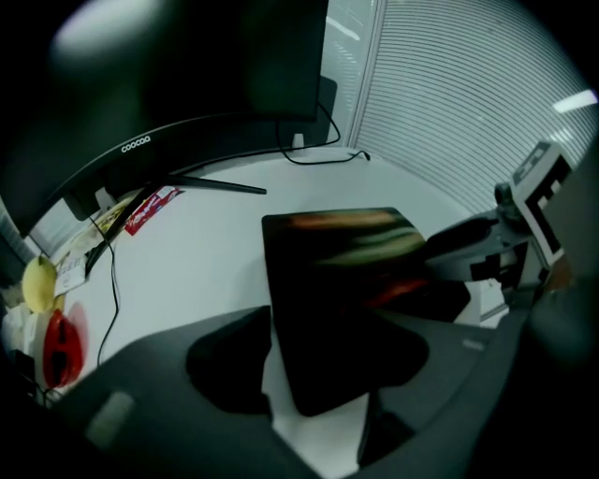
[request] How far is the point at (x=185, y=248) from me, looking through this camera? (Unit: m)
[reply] The point at (x=185, y=248) sits about 0.130 meters away.
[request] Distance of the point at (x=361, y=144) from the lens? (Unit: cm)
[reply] The point at (x=361, y=144) sits about 57.2 centimeters away.
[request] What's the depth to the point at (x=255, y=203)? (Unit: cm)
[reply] Roughly 19.5 centimeters.
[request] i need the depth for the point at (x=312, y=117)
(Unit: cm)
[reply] Around 22.3 centimeters.
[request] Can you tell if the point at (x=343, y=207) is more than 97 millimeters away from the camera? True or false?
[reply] True.
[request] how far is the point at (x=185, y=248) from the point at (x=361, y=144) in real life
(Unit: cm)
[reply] My estimate is 76.1 centimeters.
